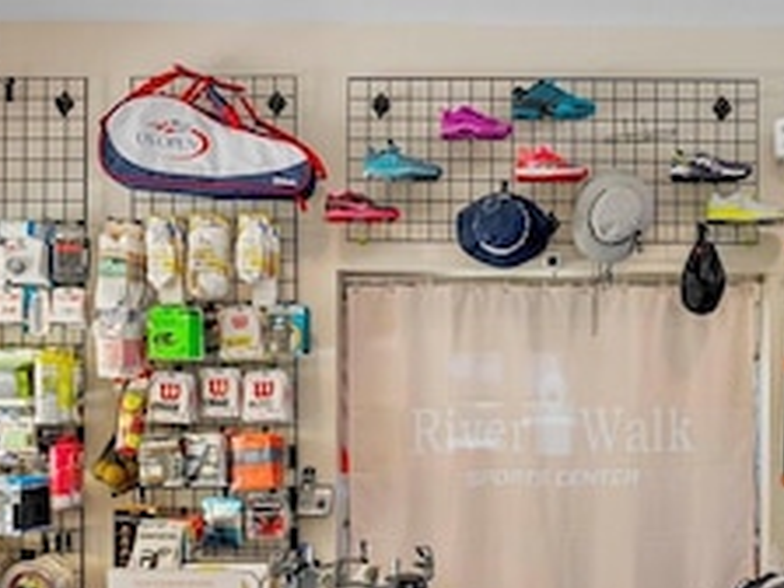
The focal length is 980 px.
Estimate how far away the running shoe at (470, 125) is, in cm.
331.4
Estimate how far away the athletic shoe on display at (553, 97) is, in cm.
335.7
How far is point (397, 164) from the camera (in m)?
3.332
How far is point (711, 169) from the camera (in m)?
3.352
